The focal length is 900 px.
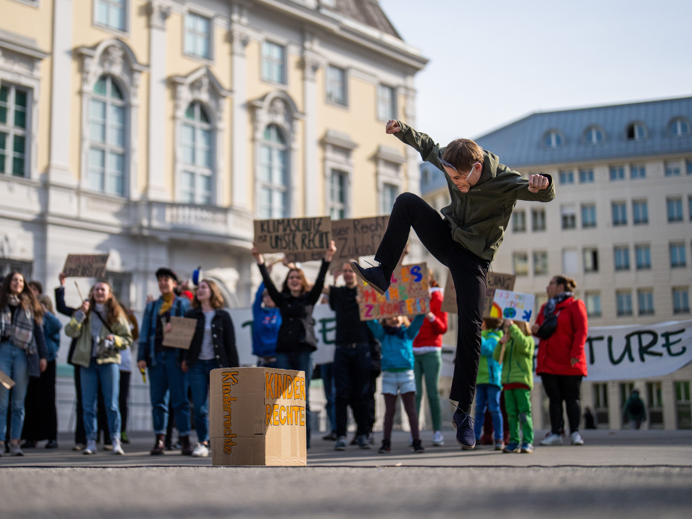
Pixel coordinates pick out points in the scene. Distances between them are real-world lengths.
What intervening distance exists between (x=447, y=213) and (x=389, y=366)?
14.4ft

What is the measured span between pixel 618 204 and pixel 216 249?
38.2 meters

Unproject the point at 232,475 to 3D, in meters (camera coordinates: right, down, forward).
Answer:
(-0.52, 0.99, 4.11)

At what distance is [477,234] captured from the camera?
17.0 ft

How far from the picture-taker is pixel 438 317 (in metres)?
10.4

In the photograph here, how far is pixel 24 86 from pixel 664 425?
4187 centimetres

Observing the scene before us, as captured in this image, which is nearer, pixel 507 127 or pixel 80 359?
pixel 80 359

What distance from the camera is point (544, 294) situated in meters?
55.9

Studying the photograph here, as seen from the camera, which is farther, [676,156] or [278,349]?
[676,156]

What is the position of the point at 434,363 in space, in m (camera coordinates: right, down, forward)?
(1.02, 1.21, 10.41)

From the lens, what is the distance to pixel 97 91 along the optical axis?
84.5 ft

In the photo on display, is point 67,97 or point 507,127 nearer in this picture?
point 67,97

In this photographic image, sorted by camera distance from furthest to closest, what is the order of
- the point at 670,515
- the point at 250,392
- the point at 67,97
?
the point at 67,97 → the point at 250,392 → the point at 670,515

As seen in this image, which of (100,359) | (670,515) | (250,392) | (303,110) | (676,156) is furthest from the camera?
(676,156)

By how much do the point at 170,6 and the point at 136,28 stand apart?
142cm

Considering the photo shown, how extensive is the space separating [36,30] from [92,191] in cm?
451

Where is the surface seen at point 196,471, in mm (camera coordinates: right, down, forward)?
(-721, 1019, 4328)

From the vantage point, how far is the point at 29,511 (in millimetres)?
3055

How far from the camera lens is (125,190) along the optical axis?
25.9 m

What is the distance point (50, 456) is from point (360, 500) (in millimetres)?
6516

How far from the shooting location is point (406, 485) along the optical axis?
3664 mm

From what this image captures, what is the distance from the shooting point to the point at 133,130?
26203 millimetres

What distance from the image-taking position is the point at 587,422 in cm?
3506
